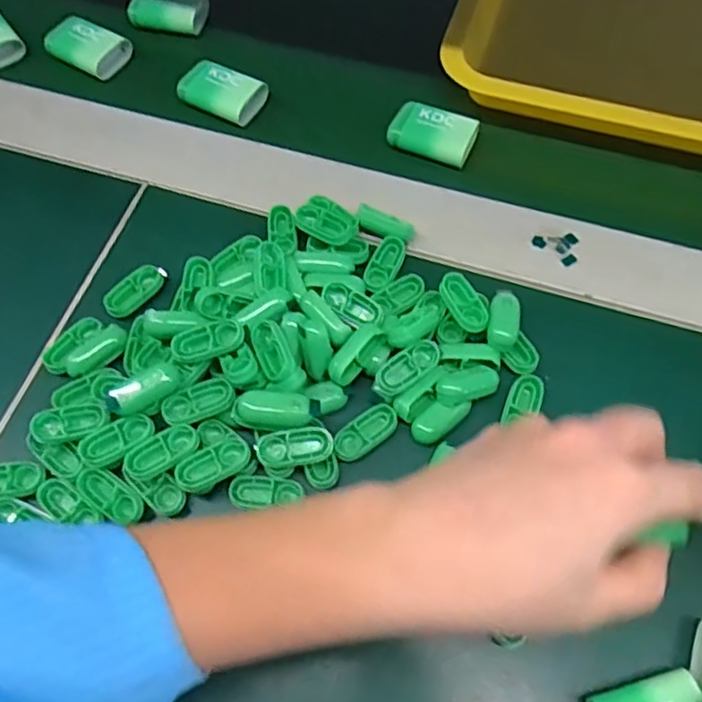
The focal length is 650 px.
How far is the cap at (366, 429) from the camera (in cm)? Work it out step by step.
Edge pixels: (336, 455), (395, 411)
Physical size ≈ 3.5 cm
Apparent size = √((395 - 336)² + (455 - 411)²) = 74 px
Distance = focal length · physical size / apparent size = 650 · 3.5 / 74 = 30.7 cm
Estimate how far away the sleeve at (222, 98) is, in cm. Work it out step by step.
Edge pixels: (184, 75), (262, 108)
Physical size ≈ 5.5 cm
Apparent size = √((262 - 184)² + (108 - 75)²) = 85 px
Distance = focal length · physical size / apparent size = 650 · 5.5 / 85 = 42.1 cm
